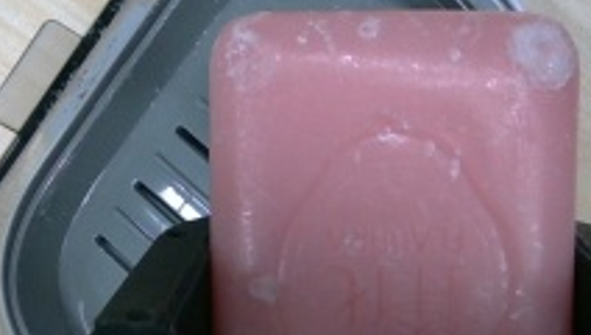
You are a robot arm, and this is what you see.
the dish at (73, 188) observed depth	14.2 cm.
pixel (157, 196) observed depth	14.5 cm.
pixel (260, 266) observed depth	8.2 cm.
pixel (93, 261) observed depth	14.6 cm.
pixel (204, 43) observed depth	14.2 cm.
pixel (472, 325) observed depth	7.9 cm.
